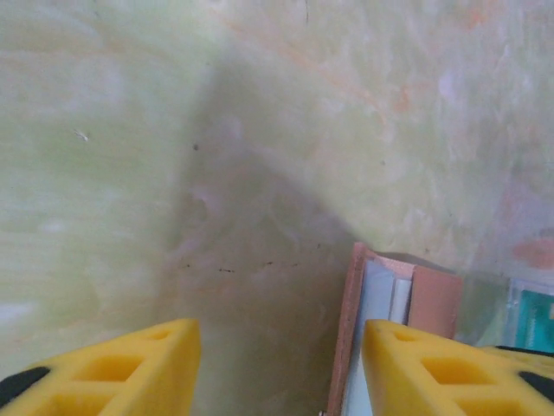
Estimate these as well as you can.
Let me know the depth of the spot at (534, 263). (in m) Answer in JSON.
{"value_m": 0.284}
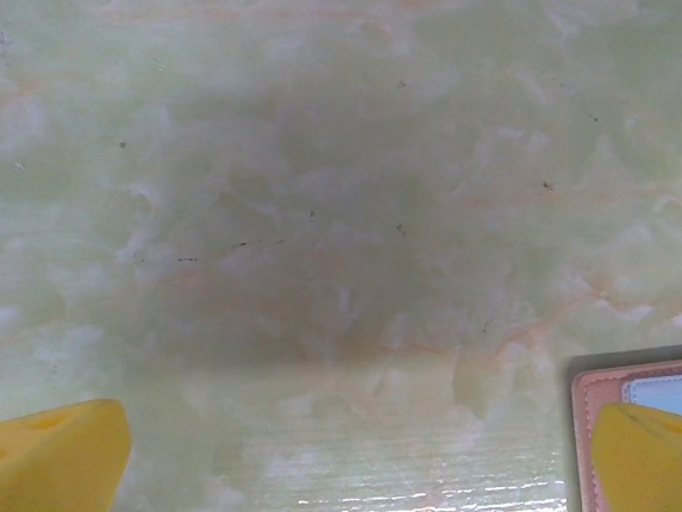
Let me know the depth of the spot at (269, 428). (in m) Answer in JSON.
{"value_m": 0.146}
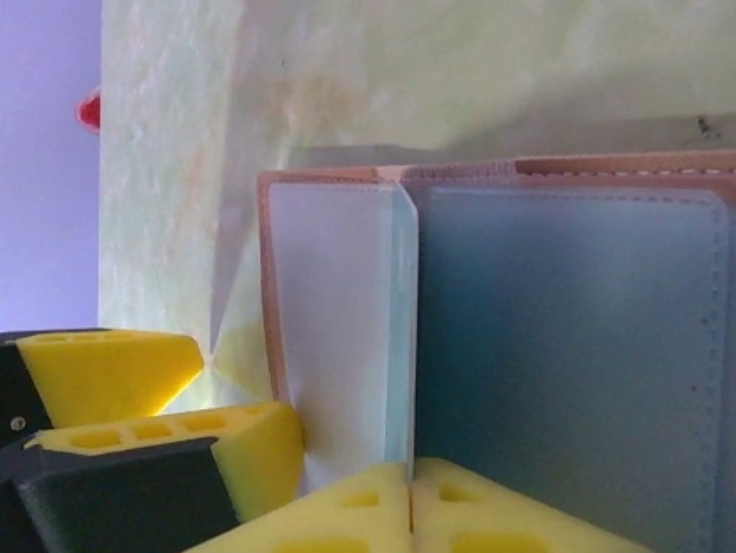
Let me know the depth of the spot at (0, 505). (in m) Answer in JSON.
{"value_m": 0.124}
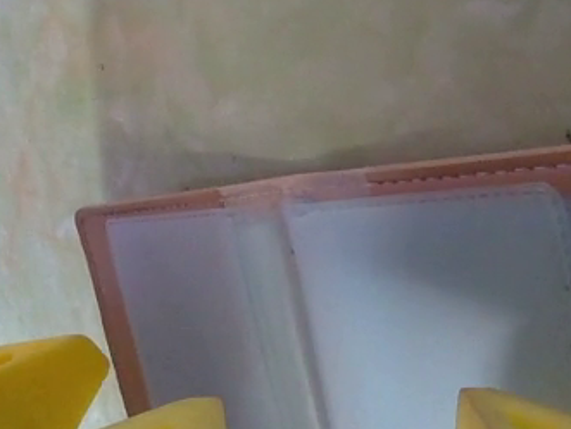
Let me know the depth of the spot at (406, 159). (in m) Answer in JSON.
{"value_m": 0.111}
